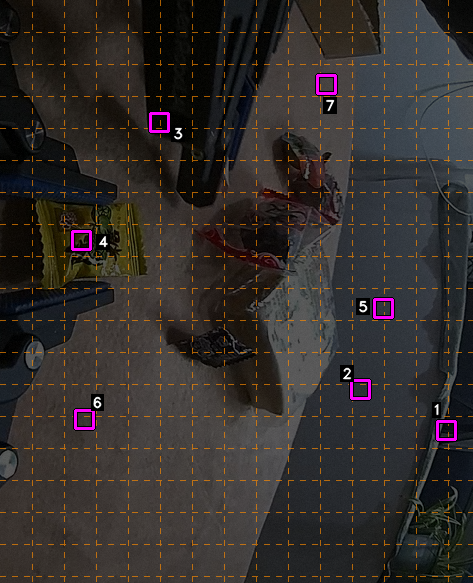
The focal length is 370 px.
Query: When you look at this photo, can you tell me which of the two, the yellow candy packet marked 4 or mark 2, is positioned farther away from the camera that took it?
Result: mark 2
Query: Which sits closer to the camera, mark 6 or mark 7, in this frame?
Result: mark 6
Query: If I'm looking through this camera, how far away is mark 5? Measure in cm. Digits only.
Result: 74.8
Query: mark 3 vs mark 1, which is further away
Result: mark 1
